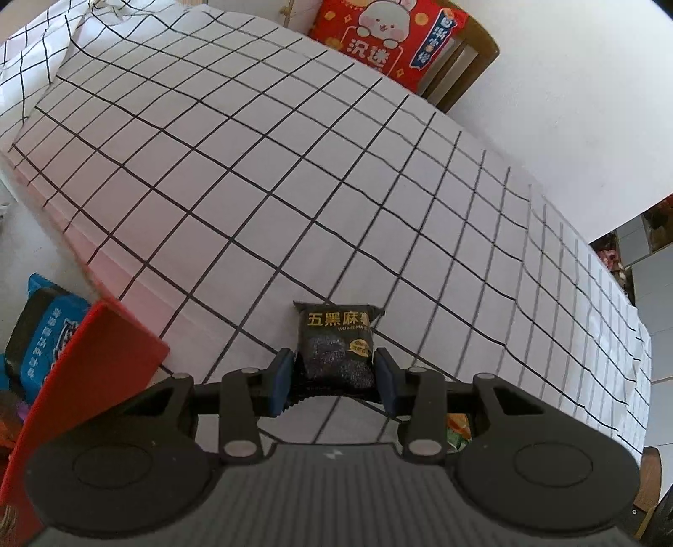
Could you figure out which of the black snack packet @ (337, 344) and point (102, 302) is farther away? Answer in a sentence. Given the black snack packet @ (337, 344) and point (102, 302), the farther one from the lens is the black snack packet @ (337, 344).
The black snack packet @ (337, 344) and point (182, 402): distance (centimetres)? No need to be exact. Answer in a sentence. The segment joining the black snack packet @ (337, 344) and point (182, 402) has a length of 8 centimetres.
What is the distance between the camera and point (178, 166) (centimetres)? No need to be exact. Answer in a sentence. Point (178, 166) appears at a camera distance of 21 centimetres.
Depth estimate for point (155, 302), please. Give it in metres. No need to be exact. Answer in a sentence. In this image, the depth of point (155, 302) is roughly 0.17 metres.
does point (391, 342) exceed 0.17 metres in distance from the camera Yes
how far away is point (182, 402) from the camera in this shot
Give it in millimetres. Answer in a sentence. The z-distance from the camera to point (182, 402) is 75 millimetres.
